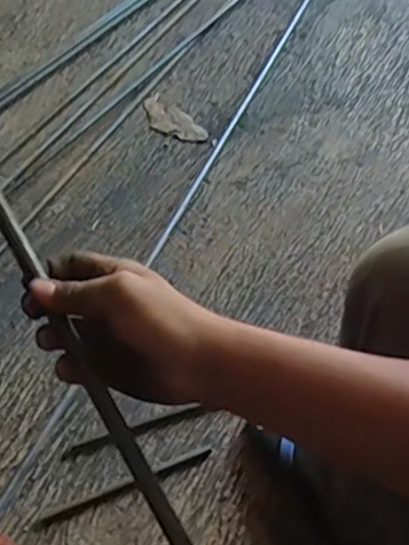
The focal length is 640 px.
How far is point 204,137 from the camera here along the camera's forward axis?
1.16 meters

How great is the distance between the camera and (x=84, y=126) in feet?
3.86

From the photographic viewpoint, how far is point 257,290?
3.140ft

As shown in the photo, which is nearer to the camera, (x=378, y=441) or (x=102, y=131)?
(x=378, y=441)

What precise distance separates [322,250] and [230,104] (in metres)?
0.37

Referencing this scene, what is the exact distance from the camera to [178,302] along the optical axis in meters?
0.37

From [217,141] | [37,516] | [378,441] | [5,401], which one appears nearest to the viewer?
[378,441]

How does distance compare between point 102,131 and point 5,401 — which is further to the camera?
point 102,131

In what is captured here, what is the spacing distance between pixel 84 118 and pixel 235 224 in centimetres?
37.5

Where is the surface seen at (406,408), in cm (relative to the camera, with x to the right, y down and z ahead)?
(10.6, 7.2, 34.1)

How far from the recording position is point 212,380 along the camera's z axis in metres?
0.37

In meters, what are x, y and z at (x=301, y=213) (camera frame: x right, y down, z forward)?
(0.157, -0.095, 1.047)

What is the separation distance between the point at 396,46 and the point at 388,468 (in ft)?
3.71

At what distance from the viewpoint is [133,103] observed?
1220 mm

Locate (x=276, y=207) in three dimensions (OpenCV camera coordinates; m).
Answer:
(0.117, -0.105, 1.054)

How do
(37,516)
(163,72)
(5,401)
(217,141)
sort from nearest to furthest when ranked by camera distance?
(37,516)
(5,401)
(217,141)
(163,72)

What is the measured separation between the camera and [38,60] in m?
1.32

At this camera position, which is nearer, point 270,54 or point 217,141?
point 217,141

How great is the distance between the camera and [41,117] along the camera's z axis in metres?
1.20

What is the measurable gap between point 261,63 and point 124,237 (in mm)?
500

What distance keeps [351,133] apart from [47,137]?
0.55 metres

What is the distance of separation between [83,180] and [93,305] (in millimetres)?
771

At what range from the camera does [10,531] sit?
0.75 meters
